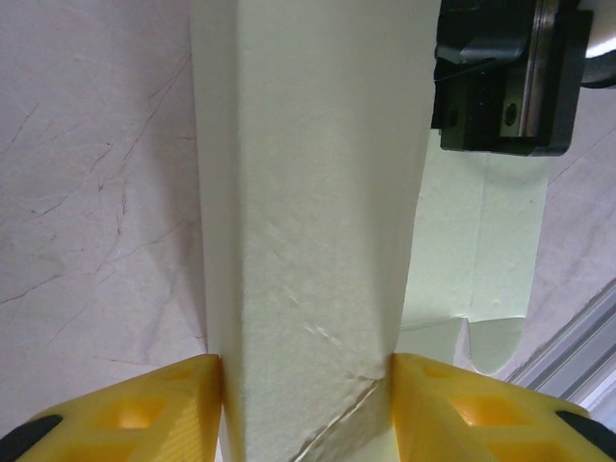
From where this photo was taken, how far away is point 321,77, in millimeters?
68 mm
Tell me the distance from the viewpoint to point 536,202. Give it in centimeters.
20.9 cm
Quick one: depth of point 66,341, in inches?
6.0 in
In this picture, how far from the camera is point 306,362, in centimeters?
7.9 cm
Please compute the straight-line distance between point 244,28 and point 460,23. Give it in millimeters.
56 mm
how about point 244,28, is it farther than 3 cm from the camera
yes
